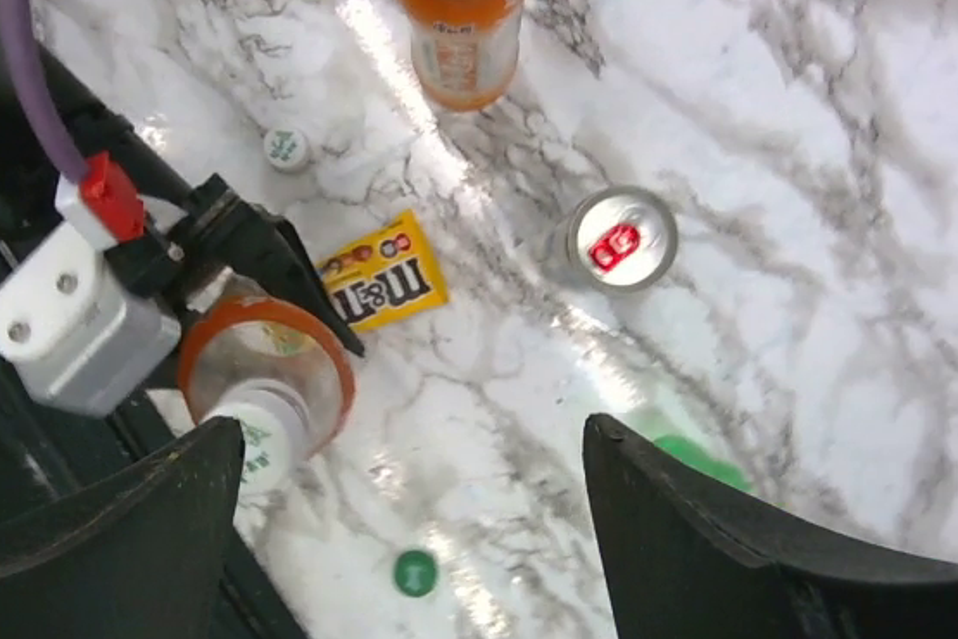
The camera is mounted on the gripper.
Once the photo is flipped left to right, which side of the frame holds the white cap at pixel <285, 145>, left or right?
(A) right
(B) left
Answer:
(A)
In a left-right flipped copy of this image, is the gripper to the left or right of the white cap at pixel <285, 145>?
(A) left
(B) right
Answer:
(A)
